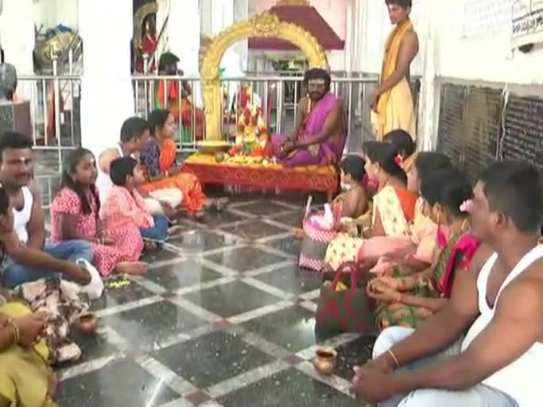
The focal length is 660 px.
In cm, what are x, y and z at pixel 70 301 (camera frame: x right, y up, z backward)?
(-98, -48, -324)

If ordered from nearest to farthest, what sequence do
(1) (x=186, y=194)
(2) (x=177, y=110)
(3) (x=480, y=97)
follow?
(3) (x=480, y=97)
(1) (x=186, y=194)
(2) (x=177, y=110)

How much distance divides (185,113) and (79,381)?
6.92 meters

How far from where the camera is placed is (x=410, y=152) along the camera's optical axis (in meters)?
4.56

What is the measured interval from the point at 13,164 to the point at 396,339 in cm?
222

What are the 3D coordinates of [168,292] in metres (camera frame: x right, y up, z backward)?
(-0.61, -0.53, -3.95)

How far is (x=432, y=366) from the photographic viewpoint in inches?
78.4

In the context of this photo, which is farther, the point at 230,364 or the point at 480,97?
the point at 480,97

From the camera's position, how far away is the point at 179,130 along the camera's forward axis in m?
9.40

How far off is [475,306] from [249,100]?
542 centimetres

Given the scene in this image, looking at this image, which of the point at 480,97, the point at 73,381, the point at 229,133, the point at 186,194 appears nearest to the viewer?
the point at 73,381

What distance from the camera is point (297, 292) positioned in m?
4.00

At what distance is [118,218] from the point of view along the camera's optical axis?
457cm

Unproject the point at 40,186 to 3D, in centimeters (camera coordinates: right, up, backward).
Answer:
(-245, 18, -707)

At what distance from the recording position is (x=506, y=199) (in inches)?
74.8

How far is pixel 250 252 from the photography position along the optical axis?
15.9 ft

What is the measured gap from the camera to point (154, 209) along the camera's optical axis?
518 centimetres

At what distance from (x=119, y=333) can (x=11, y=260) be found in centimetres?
67

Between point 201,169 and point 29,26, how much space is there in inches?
211

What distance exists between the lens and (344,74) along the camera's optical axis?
44.1 feet

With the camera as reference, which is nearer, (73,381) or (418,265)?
(73,381)

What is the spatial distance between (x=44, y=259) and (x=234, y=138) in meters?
4.30

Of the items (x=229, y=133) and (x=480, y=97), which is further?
(x=229, y=133)
